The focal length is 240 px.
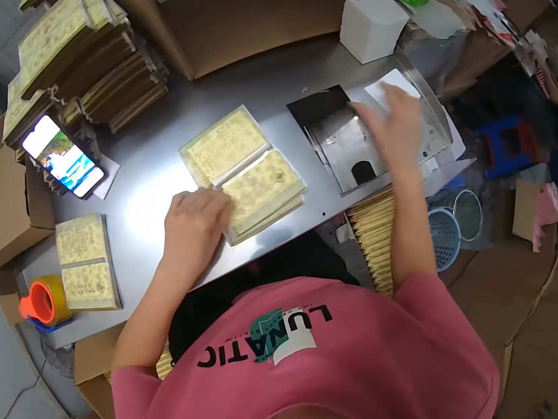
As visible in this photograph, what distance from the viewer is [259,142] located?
34.4 cm

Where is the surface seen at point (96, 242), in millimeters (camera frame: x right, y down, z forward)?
(-298, 54, 310)

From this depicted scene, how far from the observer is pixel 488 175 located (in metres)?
1.147

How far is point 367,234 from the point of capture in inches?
18.56

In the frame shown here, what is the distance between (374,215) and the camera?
46.6 cm

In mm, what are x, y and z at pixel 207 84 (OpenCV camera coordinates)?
(-127, -228, 384)

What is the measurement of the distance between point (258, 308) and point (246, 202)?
15.5 centimetres

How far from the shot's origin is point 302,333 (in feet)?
0.802

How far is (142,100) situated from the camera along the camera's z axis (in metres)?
0.322

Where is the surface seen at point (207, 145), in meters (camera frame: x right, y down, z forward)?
(-0.104, -0.094, 0.335)

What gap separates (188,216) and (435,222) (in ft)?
3.924

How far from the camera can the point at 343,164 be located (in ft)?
1.804

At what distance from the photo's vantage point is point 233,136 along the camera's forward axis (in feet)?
1.116

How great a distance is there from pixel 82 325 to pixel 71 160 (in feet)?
0.997

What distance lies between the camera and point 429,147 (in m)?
0.382

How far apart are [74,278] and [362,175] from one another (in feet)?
2.101
